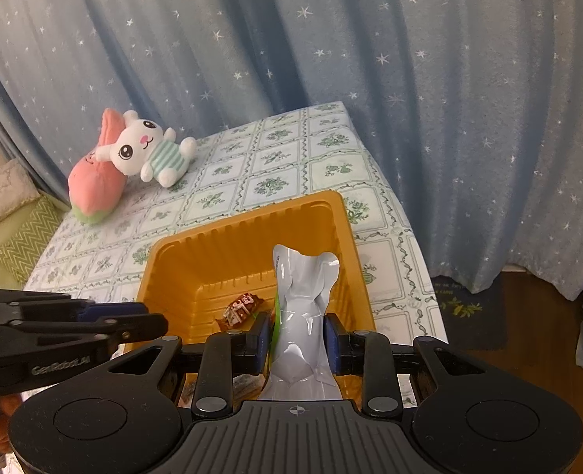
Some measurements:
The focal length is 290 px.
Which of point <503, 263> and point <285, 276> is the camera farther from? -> point <503, 263>
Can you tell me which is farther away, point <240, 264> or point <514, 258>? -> point <514, 258>
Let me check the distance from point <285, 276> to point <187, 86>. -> 29.3 inches
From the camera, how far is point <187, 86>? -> 27.0 inches
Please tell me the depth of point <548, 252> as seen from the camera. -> 30.3 inches
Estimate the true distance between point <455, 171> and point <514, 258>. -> 21.9 inches
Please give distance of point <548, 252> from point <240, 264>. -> 43.2 inches
